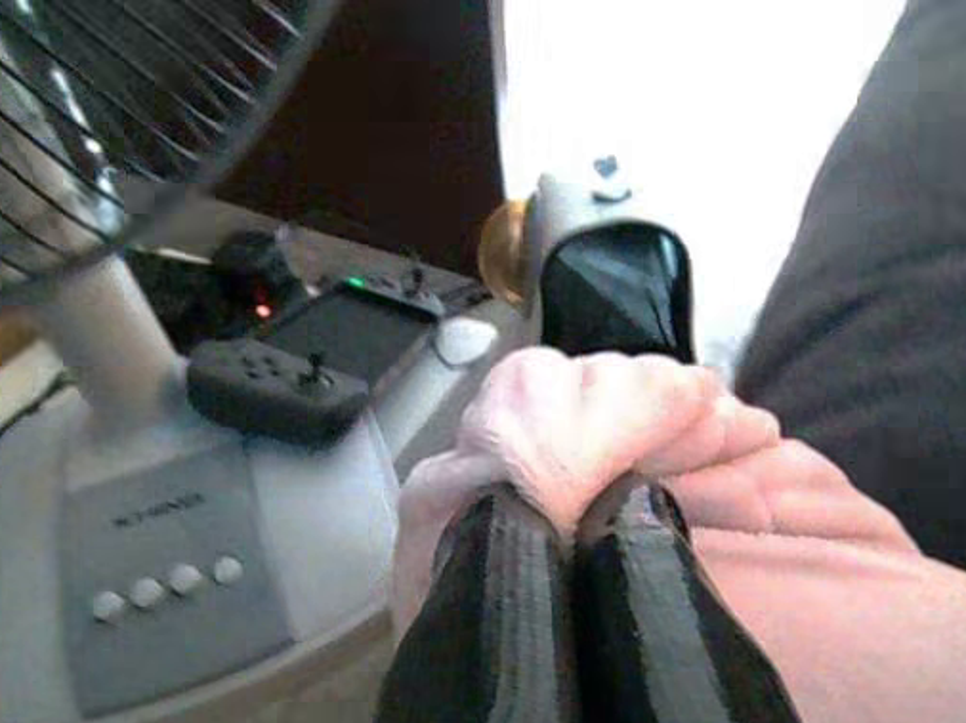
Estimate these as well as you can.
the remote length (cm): 9.4
